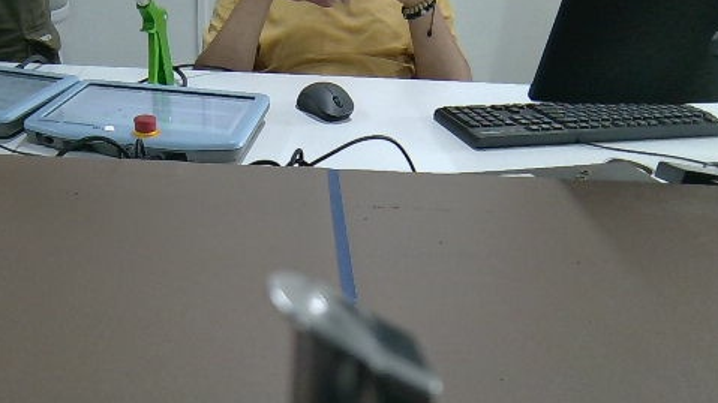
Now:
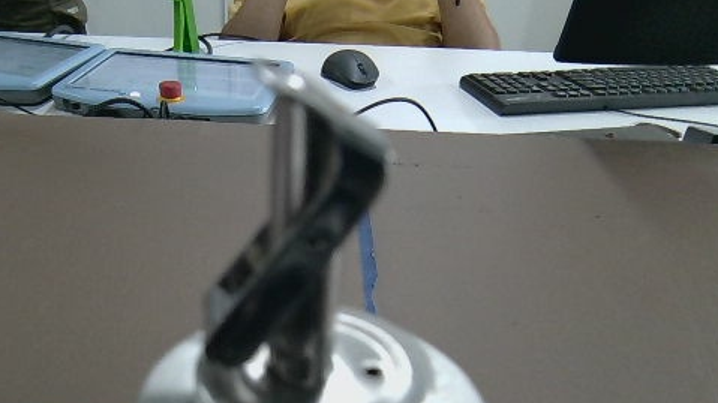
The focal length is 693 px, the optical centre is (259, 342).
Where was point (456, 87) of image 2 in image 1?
[431, 120]
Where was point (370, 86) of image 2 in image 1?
[346, 118]
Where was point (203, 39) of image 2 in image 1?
[177, 70]
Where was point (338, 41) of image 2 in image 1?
[312, 72]
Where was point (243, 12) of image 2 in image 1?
[218, 42]
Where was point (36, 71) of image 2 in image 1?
[8, 103]
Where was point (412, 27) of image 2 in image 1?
[386, 59]
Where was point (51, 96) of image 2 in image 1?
[23, 129]
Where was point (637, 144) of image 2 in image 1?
[613, 185]
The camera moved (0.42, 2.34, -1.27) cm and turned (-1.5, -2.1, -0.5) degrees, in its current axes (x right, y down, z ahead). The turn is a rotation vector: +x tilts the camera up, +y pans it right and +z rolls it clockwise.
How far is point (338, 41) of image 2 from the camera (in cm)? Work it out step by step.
Same point in image 1: (312, 72)
Lens distortion: small
Corrected for the turn = (312, 72) rotated by (1.5, 2.1, 0.5) degrees = (341, 50)
Disparity in y = 50 − 41 = 9 px, too small to triangulate
Depth ≈ 139.2 cm
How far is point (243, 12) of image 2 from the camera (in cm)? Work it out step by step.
Same point in image 1: (218, 42)
Lens distortion: small
Corrected for the turn = (218, 42) rotated by (1.5, 2.1, 0.5) degrees = (246, 20)
Disparity in y = 20 − 12 = 8 px, too small to triangulate
Depth ≈ 142.2 cm
